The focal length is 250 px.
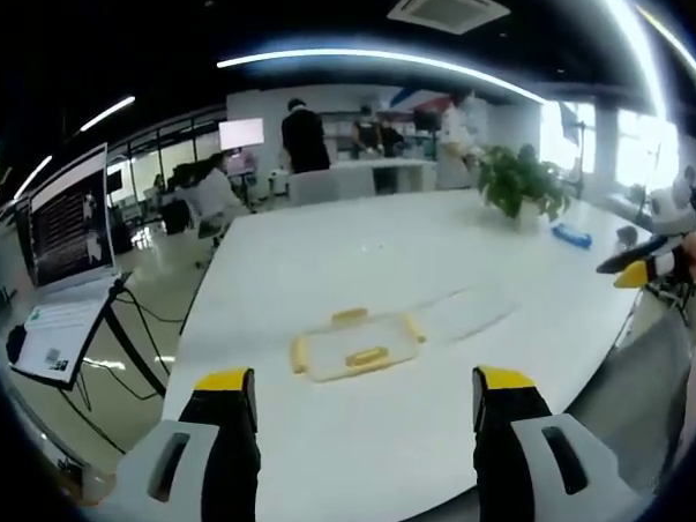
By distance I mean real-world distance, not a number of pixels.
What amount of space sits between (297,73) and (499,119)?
4.705 meters

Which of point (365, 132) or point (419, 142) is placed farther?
point (419, 142)

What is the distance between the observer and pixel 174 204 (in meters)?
3.239

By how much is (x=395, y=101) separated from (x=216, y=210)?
14.114ft

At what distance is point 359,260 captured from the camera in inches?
24.83

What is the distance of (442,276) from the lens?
529mm

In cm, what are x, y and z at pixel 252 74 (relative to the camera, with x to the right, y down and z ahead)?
(-187.0, -345.1, 334.0)

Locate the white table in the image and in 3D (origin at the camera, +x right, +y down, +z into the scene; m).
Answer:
(369,255), at (0.058, -0.014, 0.653)

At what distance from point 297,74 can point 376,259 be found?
4790 millimetres

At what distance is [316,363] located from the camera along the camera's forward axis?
1.130 feet

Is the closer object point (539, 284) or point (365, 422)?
point (365, 422)

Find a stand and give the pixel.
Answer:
[65,267]

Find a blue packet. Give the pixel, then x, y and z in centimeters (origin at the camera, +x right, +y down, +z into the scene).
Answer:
(571, 236), at (80.4, -8.4, 60.3)

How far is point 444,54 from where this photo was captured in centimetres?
284.0

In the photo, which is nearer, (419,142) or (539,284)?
(539,284)

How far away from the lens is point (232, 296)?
0.519 m

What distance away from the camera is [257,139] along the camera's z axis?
8.837 feet

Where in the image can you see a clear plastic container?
[357,348]

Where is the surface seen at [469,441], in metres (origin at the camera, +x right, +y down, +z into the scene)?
(0.136, 0.212, 0.201)

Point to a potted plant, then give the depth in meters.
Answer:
(519, 188), 0.655 meters

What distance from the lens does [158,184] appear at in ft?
12.529

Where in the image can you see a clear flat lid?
(466, 313)

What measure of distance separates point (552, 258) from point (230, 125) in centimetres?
318.1
